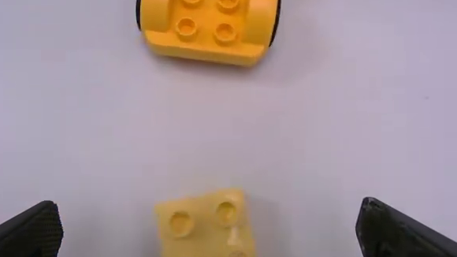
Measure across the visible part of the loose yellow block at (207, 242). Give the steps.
Physical size: about 3.2 cm
Opposite edges: (162, 249), (253, 237)
Apparent size = sqrt((253 - 162)^2 + (249 - 237)^2) = 92 px
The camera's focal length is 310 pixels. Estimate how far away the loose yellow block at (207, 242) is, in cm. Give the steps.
Depth = focal length * physical size / apparent size = 310 * 3.2 / 92 = 10.8 cm
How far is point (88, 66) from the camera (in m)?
0.145
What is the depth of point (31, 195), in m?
0.126
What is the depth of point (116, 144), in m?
0.134
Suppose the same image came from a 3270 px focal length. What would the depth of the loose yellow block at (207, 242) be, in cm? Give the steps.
Depth = focal length * physical size / apparent size = 3270 * 3.2 / 92 = 113.7 cm
